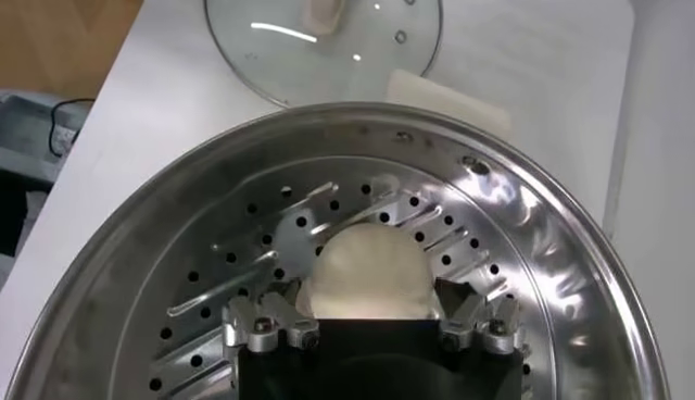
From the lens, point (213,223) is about 22 centimeters away.
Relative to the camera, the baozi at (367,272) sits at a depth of 22 centimeters.
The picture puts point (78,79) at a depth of 107 centimeters.
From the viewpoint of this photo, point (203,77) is 39 centimeters away.
